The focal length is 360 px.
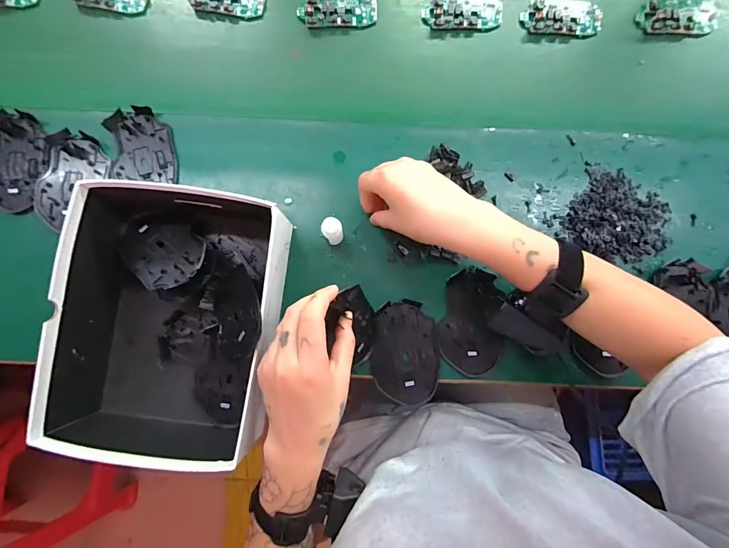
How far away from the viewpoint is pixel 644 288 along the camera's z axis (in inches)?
12.13

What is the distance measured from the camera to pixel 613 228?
0.417 meters

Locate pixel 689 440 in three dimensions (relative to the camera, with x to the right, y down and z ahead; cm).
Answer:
(22.8, 11.7, 25.3)

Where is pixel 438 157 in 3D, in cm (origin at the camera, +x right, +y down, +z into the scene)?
(8.7, -13.5, 42.0)

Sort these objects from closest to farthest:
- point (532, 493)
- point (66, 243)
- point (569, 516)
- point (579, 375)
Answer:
point (569, 516)
point (532, 493)
point (66, 243)
point (579, 375)

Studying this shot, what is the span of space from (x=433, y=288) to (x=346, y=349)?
14.0 cm

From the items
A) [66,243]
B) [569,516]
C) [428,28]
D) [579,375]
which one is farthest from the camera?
[428,28]

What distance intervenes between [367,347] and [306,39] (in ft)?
1.291

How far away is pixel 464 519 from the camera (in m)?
0.284

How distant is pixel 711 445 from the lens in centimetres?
23.7

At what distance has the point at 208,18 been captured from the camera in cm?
46.2

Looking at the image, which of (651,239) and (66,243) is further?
(651,239)

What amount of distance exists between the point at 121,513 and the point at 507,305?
137.7cm

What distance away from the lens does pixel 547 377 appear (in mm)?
413

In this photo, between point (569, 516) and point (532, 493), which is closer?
point (569, 516)

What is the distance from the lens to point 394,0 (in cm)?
47.6

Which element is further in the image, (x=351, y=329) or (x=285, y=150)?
(x=285, y=150)

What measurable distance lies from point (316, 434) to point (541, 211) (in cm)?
35.0

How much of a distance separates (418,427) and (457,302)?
165 mm

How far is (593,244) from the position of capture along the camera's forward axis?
0.416 metres

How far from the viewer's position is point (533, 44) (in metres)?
0.463

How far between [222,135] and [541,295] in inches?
15.52

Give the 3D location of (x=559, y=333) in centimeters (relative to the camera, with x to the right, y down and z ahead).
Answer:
(18.6, 5.7, 34.4)
